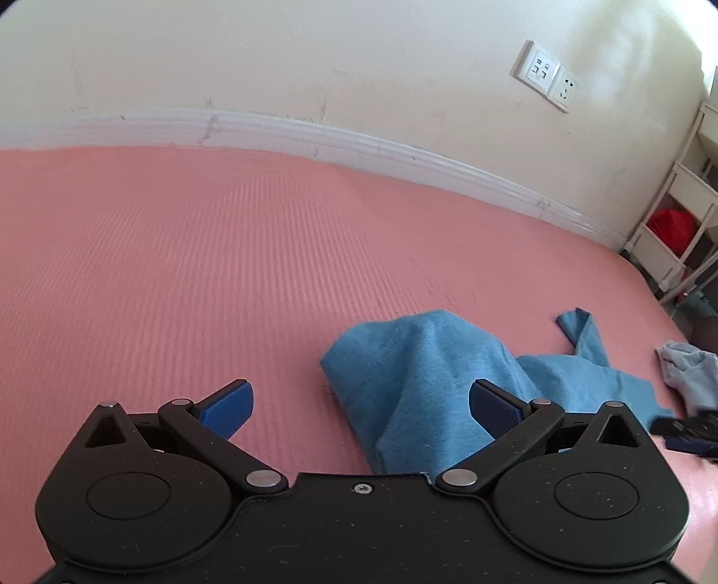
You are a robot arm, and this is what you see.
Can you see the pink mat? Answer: yes
